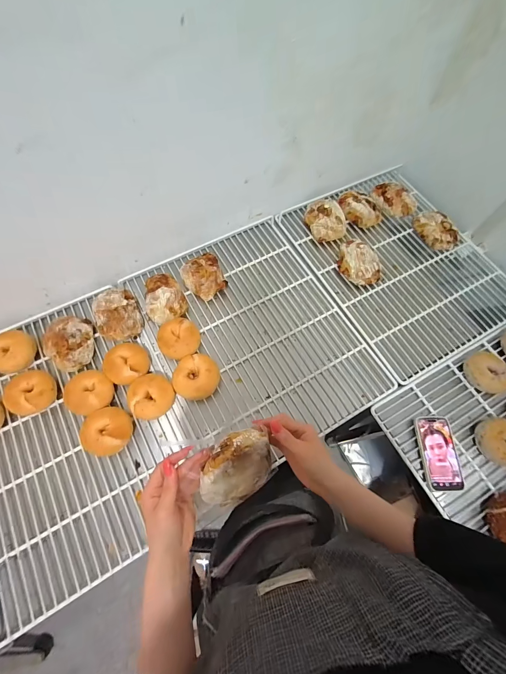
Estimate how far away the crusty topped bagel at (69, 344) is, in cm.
70.7
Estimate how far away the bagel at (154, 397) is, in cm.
66.6
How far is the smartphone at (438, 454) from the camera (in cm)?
63.1
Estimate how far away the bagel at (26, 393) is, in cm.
65.8
